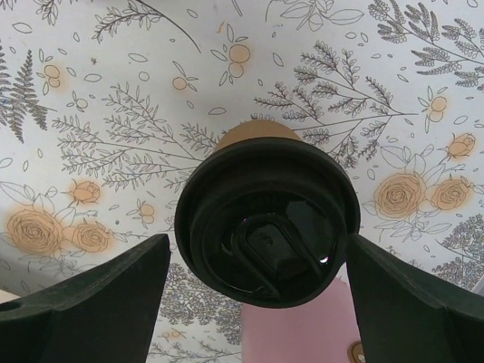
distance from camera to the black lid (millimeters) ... 154
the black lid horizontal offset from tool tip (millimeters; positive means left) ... -5
